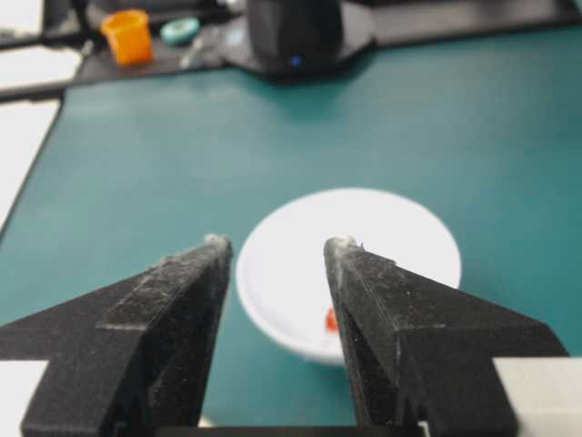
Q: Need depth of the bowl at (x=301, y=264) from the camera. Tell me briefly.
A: Looks like 18.0 inches.
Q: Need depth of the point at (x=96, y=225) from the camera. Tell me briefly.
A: Looks like 22.7 inches.
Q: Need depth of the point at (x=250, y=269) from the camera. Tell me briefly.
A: Looks like 16.5 inches.
